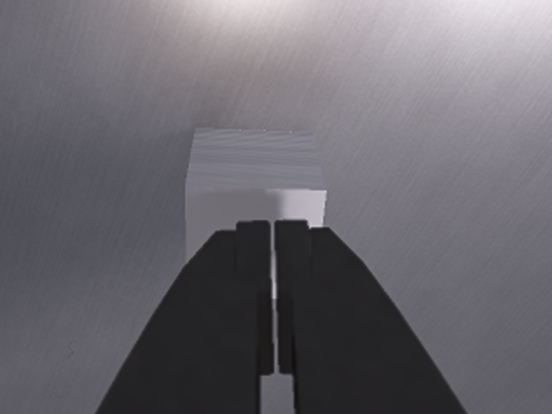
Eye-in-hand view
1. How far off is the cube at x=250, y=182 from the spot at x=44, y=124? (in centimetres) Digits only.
6.0
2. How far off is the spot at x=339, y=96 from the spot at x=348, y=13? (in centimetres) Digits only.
2.1
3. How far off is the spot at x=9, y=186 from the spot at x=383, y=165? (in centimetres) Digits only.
10.2
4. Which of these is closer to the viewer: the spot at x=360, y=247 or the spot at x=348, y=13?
spot at x=348, y=13
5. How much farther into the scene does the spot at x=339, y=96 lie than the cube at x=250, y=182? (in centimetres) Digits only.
2.0
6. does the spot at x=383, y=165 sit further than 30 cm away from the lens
nope
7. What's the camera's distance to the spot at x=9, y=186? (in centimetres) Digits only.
15.9
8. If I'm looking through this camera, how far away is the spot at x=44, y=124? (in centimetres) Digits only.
15.0
